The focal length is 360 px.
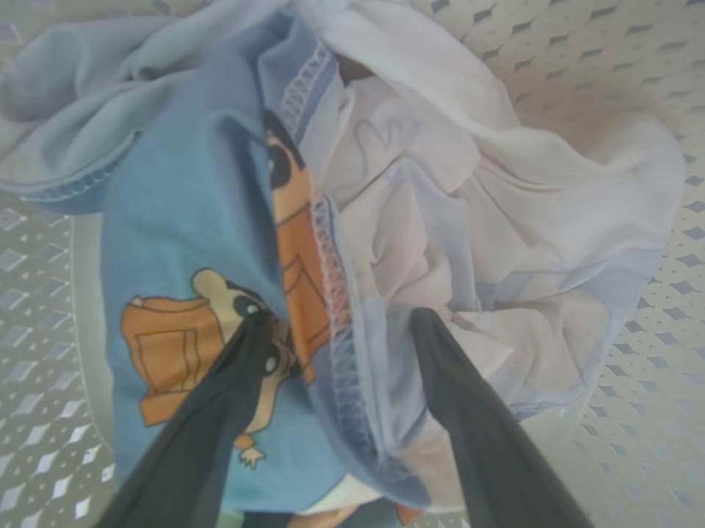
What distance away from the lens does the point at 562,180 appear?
4.87 inches

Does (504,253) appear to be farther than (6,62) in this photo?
Yes

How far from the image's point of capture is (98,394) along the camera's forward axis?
0.145 metres

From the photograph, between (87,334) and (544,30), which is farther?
(87,334)

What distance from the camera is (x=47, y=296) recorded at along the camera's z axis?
124 millimetres

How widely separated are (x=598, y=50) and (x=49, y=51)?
0.511 ft

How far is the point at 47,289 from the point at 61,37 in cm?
8.4

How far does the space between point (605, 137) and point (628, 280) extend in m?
0.064

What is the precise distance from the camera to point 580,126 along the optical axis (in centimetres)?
13.5

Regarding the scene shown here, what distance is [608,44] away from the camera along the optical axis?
97mm

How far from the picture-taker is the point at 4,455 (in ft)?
0.361

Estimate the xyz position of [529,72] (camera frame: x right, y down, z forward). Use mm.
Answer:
(59, -64, 116)

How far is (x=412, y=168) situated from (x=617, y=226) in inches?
3.37

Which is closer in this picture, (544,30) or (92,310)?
(544,30)

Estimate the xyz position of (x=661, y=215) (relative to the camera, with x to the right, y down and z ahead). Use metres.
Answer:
(0.121, -0.019, 0.136)

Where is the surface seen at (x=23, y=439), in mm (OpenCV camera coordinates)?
(-113, 61, 118)

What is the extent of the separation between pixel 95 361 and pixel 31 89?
0.333ft

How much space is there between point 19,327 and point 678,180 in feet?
0.794

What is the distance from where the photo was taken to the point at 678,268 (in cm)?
14.1

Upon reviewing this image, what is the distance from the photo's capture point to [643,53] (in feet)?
0.316

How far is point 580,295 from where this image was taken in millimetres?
152
